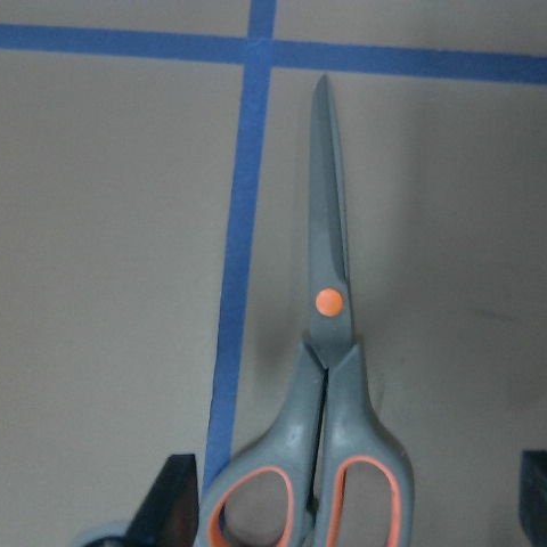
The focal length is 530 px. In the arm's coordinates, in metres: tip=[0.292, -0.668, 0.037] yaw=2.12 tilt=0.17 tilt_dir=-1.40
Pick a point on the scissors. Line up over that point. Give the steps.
Scissors: pixel (327, 388)
Spot straight below the gripper: (361, 429)
Offset right in the picture ≈ -0.012 m
Offset up in the picture ≈ 0.015 m
Picture right, in the arm's axes = (cos(yaw), sin(yaw)) = (cos(2.12), sin(2.12)) = (-0.522, 0.853)
Picture up, in the arm's axes = (-sin(yaw), cos(yaw)) = (-0.853, -0.522)
Move = offset right × picture right + offset up × picture up = -0.012 × (-0.522, 0.853) + 0.015 × (-0.853, -0.522) = (-0.007, -0.018) m
Target = tip + move = (0.292, -0.668) + (-0.007, -0.018) = (0.285, -0.686) m
Length of the move = √((-0.007)² + (-0.018)²) = 0.019 m
Lined up before the move (within 0.02 m)? 0.019 < 0.02, so yes
